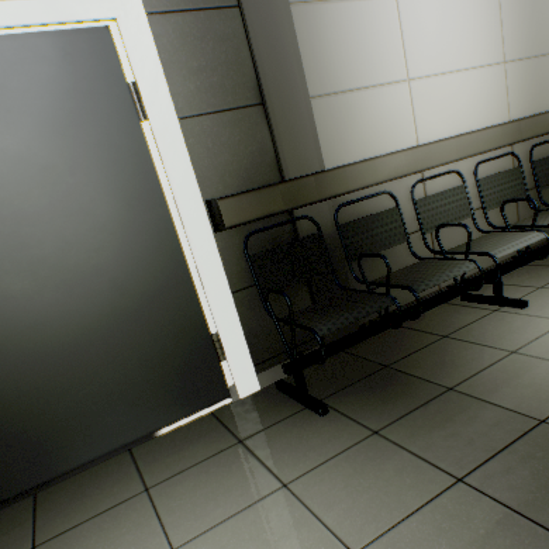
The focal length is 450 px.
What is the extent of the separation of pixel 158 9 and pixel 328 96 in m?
1.05

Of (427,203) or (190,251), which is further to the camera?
(427,203)

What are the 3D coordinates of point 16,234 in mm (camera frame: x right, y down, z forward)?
(-1210, -169, 2239)

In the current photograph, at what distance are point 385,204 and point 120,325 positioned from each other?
1927mm

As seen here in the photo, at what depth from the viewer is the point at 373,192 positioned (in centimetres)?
316

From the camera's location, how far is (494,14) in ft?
11.7

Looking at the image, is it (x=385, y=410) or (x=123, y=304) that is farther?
(x=123, y=304)

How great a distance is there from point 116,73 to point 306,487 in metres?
2.15

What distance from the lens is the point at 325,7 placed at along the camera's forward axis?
9.60 feet

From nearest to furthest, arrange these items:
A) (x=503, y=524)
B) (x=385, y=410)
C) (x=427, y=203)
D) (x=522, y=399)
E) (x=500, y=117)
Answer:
1. (x=503, y=524)
2. (x=522, y=399)
3. (x=385, y=410)
4. (x=427, y=203)
5. (x=500, y=117)

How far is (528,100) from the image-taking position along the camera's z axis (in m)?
3.79

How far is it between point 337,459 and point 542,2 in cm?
395

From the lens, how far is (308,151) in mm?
2885

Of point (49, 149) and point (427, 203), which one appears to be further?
point (427, 203)

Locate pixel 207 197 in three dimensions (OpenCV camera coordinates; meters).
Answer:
(-0.37, -0.41, 2.65)

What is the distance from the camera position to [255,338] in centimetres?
282

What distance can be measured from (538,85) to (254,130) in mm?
2620

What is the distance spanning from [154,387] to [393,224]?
190cm

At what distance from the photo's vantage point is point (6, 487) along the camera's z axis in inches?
88.0

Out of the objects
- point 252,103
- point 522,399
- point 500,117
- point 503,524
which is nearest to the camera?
point 503,524

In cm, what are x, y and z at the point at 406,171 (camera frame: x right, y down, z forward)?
(92, -69, 321)

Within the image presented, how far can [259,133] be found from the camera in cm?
278

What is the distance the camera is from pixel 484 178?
11.6ft
